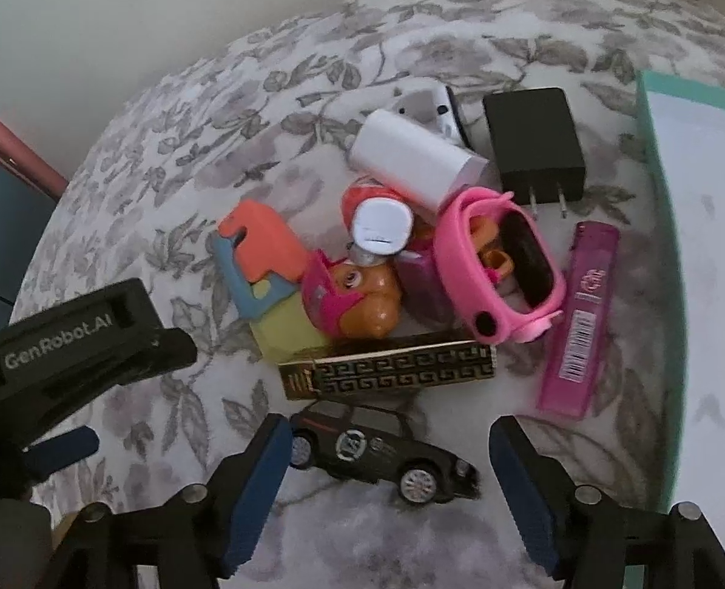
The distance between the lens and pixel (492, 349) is 11.9 cm.
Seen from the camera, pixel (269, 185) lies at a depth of 23.5 cm.
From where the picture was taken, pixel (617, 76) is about 16.6 cm away.
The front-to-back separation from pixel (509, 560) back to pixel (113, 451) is 10.1 cm.
